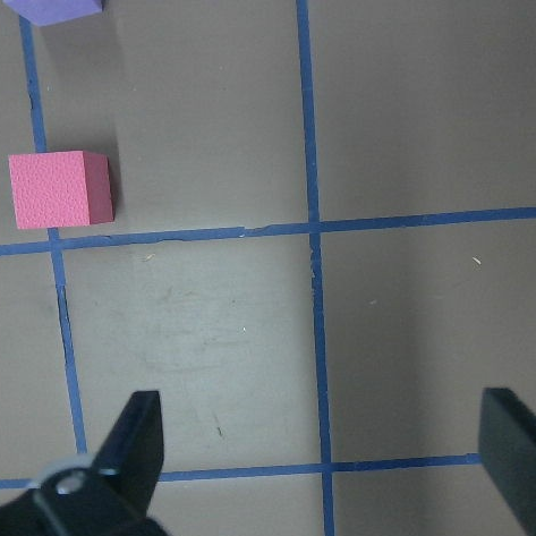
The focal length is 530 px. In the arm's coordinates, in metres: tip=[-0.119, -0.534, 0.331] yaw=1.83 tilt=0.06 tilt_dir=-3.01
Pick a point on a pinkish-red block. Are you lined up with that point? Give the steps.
Pinkish-red block: pixel (60, 189)
Where the gripper would land: (300, 259)
Gap right in the picture: about -0.191 m
Gap up in the picture: about 0.066 m
Picture right, in the arm's axes = (cos(yaw), sin(yaw)) = (cos(1.83), sin(1.83)) = (-0.256, 0.967)
Picture up, in the arm's axes = (-sin(yaw), cos(yaw)) = (-0.967, -0.256)
Move = gap right * picture right + gap up * picture up = -0.191 * (-0.256, 0.967) + 0.066 * (-0.967, -0.256) = (-0.015, -0.202) m
New position = tip + move = (-0.119, -0.534) + (-0.015, -0.202) = (-0.134, -0.736) m
Distance to move = sqrt((-0.015)^2 + (-0.202)^2) = 0.203 m
Lined up (within 0.02 m)? 0.203 >= 0.02, so no
